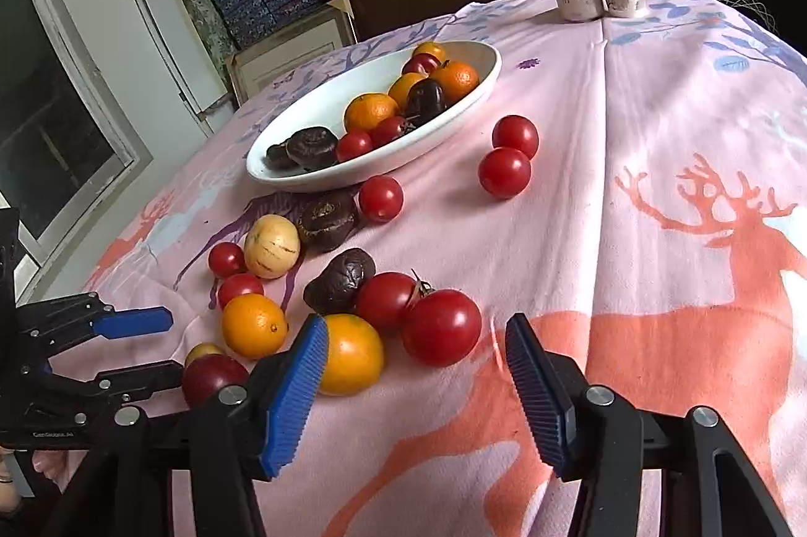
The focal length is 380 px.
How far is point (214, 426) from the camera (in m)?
0.06
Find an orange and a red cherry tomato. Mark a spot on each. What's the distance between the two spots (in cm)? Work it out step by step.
Orange: at (255, 327), depth ≈ 17.8 cm
Red cherry tomato: at (503, 170), depth ≈ 20.7 cm
Offset in the image plane ≈ 15.4 cm
Depth offset = 20.7 − 17.8 = 2.9 cm
Total distance = √(offset in the image plane² + depth offset²) = √(15.4² + 2.9²) = 15.7 cm
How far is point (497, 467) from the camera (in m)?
0.11
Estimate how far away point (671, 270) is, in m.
0.14
